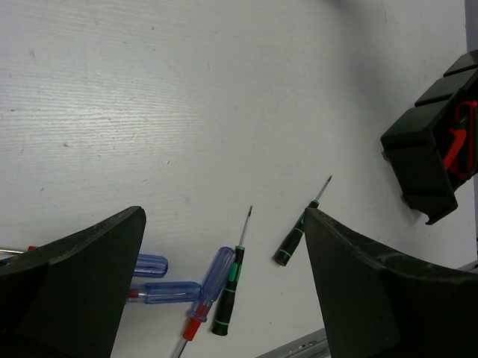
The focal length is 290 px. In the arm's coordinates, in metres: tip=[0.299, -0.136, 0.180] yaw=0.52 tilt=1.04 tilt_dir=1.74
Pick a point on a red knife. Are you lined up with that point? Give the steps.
Red knife: at (457, 142)
Where the gripper would land, going straight down: (144, 207)
Gap right in the picture ~ 0.425 m
Gap up in the picture ~ 0.093 m
Picture right, in the arm's axes = (cos(yaw), sin(yaw)) = (cos(0.52), sin(0.52)) = (0.868, 0.497)
Picture up, in the arm's axes = (-sin(yaw), cos(yaw)) = (-0.497, 0.868)
Move = gap right * picture right + gap up * picture up = 0.425 * (0.868, 0.497) + 0.093 * (-0.497, 0.868) = (0.323, 0.292) m
Target = tip + move = (0.299, -0.136) + (0.323, 0.292) = (0.622, 0.156) m
Length of the move = sqrt(0.323**2 + 0.292**2) = 0.435 m
Lined up (within 0.02 m)? 0.435 >= 0.02, so no
